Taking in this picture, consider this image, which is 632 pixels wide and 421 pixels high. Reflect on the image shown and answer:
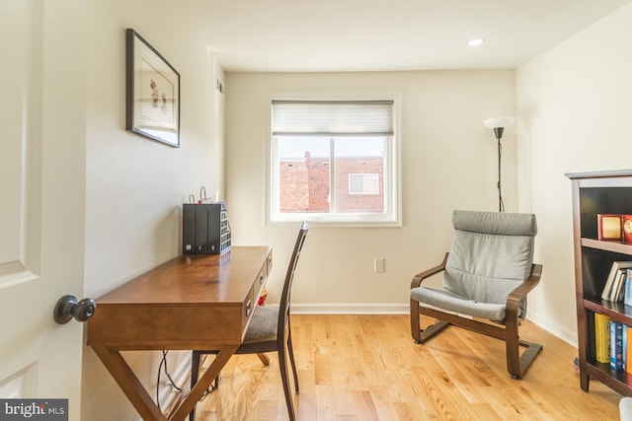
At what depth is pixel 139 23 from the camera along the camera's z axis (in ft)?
4.58

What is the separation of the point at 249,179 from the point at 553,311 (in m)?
2.95

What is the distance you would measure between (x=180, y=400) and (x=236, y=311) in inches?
43.2

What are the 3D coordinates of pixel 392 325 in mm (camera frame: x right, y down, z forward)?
(689, 1040, 2621)

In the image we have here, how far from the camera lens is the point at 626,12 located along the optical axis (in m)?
1.90

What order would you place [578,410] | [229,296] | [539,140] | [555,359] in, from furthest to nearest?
1. [539,140]
2. [555,359]
3. [578,410]
4. [229,296]

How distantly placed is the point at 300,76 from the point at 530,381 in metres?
3.05

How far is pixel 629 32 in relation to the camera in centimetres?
188

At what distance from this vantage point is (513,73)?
289 centimetres

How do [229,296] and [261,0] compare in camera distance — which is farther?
[261,0]

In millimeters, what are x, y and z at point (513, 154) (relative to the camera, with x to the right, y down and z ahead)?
(1943, -555, 2871)

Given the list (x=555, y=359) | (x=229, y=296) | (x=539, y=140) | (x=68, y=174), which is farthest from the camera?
(x=539, y=140)

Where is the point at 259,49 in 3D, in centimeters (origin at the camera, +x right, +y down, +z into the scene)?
(-48, -137, 247)

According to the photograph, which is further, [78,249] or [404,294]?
[404,294]

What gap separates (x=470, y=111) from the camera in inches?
114

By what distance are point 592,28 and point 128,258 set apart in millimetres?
3349

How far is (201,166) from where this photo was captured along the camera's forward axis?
2223 mm

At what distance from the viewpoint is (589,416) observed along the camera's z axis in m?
1.52

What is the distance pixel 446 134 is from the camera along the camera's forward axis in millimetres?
2910

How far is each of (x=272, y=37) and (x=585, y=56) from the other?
2.36 meters

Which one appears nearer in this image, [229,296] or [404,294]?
[229,296]

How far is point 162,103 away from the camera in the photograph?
5.10 ft

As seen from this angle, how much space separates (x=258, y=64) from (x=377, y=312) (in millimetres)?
2647
